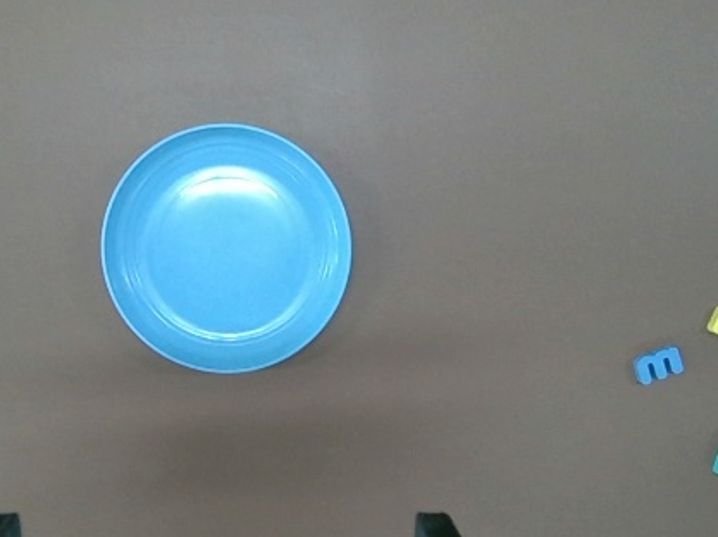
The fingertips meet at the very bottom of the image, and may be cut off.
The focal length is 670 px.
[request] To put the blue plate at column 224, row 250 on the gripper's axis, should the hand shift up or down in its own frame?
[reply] up
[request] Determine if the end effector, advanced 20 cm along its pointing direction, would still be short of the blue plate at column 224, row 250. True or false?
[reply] true
